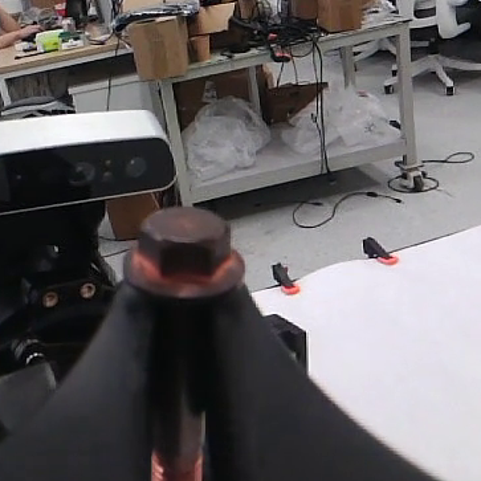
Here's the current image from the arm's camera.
To fit around the box @ (160, 40), the fingers should spread 0.18 m.
